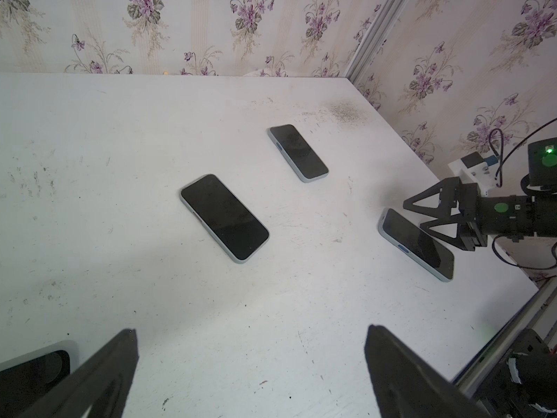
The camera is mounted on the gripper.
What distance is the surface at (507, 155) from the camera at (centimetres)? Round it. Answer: 60
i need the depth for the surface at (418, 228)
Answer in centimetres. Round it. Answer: 51
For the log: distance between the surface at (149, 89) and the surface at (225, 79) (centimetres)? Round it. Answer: 19
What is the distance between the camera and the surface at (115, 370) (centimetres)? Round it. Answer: 8
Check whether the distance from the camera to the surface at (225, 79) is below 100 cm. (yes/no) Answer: yes
